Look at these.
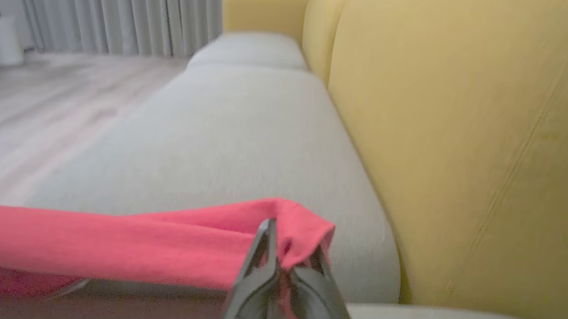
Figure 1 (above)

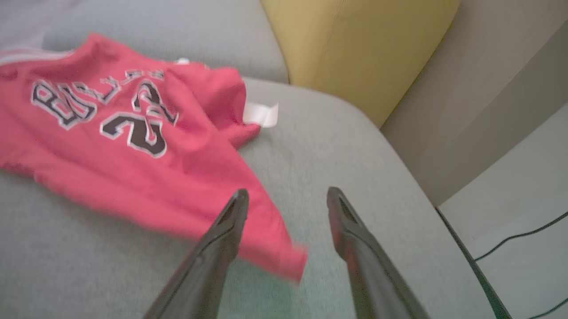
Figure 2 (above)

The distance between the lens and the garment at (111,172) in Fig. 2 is 178 mm.
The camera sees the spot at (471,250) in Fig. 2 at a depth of 732 mm.
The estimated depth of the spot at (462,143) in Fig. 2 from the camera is 513 mm.
